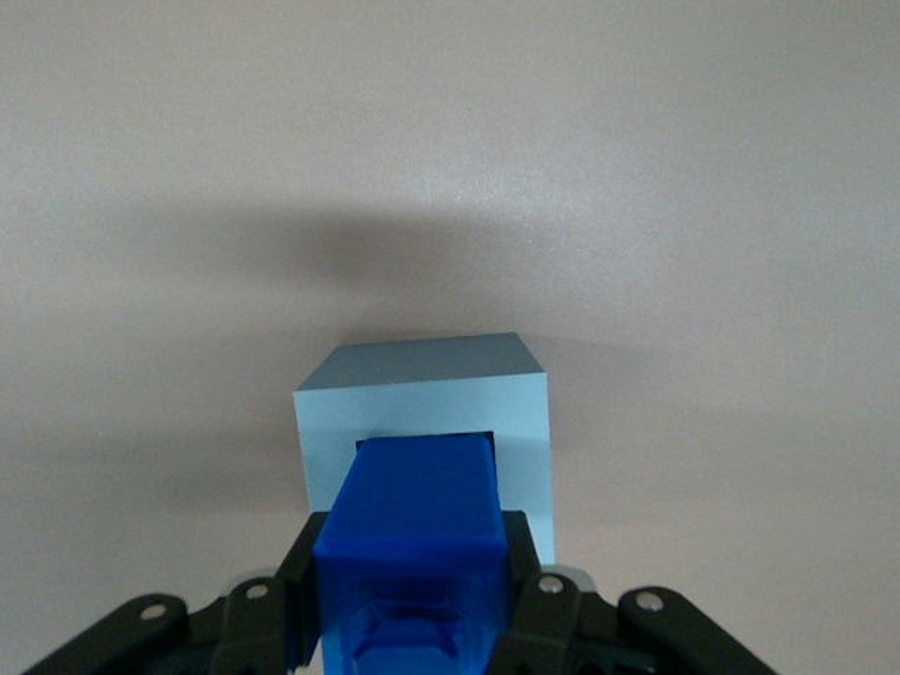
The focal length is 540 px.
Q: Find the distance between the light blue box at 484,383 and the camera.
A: 19.0 cm.
